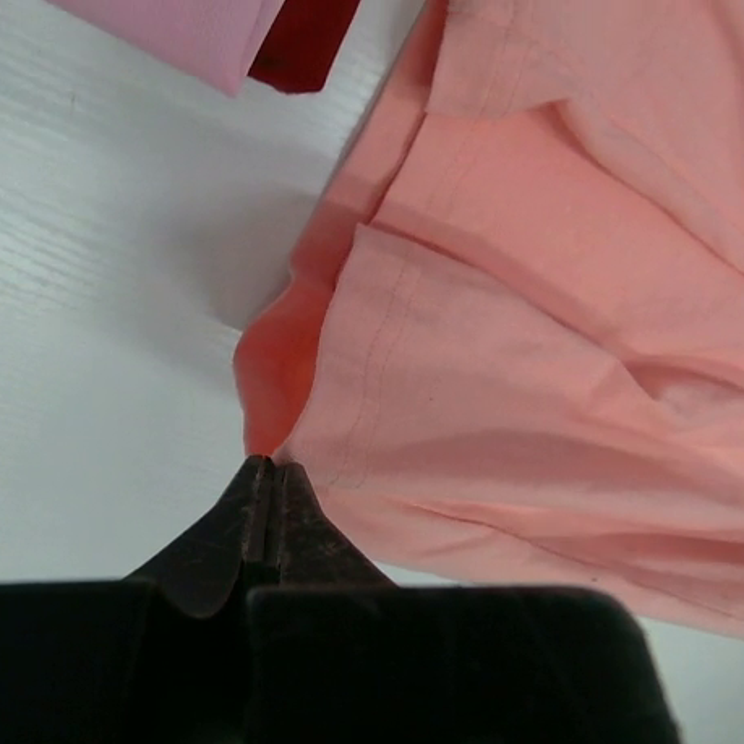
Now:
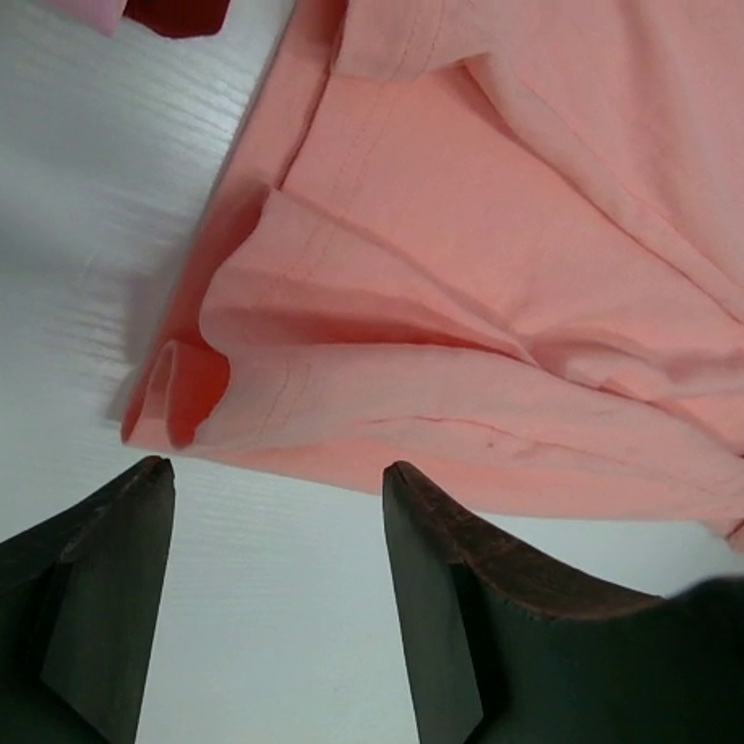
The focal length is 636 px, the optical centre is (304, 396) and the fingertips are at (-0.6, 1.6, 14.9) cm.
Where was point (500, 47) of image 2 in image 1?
[583, 93]
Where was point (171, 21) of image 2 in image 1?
[287, 77]
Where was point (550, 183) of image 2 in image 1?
[647, 216]
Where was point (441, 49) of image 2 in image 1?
[521, 95]
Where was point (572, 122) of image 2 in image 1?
[670, 159]
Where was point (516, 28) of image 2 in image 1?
[607, 72]
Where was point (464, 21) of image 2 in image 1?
[545, 70]
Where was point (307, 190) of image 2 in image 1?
[398, 216]
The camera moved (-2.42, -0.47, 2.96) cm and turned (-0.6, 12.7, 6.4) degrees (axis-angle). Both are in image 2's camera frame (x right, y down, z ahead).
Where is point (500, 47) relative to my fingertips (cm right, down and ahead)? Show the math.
In image 1: (583, 93)
Lens distortion: small
Without the rotation = (583, 93) rotated by (0.6, -12.7, -6.4) degrees = (396, 84)
Parallax in x = 396 − 500 = -104 px
Pixels from centre = 396 − 304 = 92 px
Depth = (focal length × move right − pixels from centre × move ahead) ÷ parallax = (636 × (-2.42) − 92 × 2.96) ÷ (-104) = (-1539.12 − 272.32) ÷ (-104) = -1811.44 ÷ (-104) = 17.4 cm
Right of the camera ≈ 5.4 cm
Down from the camera ≈ -9.7 cm
Offset = (right, down, depth) − fingertips = (5.4, -9.7, 17.4) − (-0.6, 1.6, 14.9) = (6.0, -11.3, 2.5) cm
Between the fingers? no
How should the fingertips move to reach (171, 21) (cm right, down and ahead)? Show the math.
In image 1: (287, 77)
Lens distortion: small
Without the rotation = (287, 77) rotated by (0.6, -12.7, -6.4) degrees = (104, 68)
Parallax in x = 104 − 171 = -67 px
Pixels from centre = 104 − 304 = -200 px
Depth = (focal length × move right − pixels from centre × move ahead) ÷ parallax = (636 × (-2.42) − (-200) × 2.96) ÷ (-67) = (-1539.12 − (-592)) ÷ (-67) = -947.12 ÷ (-67) = 14.1 cm
Right of the camera = (x − centre x) × depth ÷ focal length = (171 − 304) × 14.1 ÷ 636 = -2.9 cm
Down from the camera = (y − centre y) × depth ÷ focal length = (21 − 396) × 14.1 ÷ 636 = -8.3 cm
Offset = (right, down, depth) − fingertips = (-2.9, -8.3, 14.1) − (-0.6, 1.6, 14.9) = (-2.3, -9.9, -0.8) cm
Between the fingers? no
